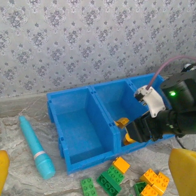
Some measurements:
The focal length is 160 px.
Depth-wise, along the approach, the teal tube at 36,149 lies in front of the fingers by 287 mm.
The teal tube at 36,149 is positioned to the gripper's left.
